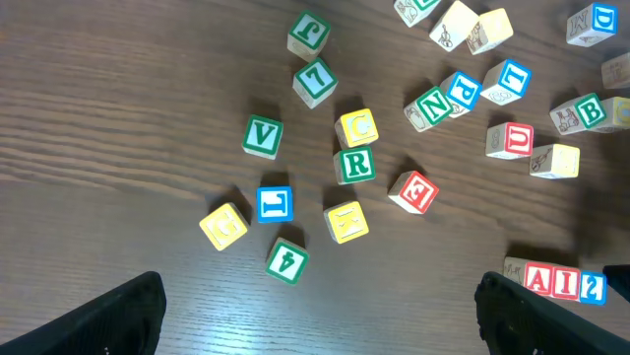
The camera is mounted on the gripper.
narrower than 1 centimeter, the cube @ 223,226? no
